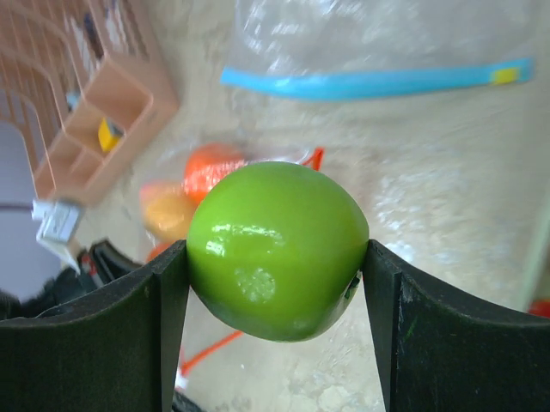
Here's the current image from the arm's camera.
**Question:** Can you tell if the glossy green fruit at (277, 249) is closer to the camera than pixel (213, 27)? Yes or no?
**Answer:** Yes

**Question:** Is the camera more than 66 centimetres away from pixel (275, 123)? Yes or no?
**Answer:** No

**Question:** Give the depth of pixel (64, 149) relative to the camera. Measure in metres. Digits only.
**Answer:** 0.546

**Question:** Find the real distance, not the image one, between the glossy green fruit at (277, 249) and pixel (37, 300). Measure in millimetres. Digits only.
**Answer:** 344

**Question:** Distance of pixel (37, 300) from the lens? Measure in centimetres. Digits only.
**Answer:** 34.0

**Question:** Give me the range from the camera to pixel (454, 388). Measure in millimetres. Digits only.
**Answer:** 70

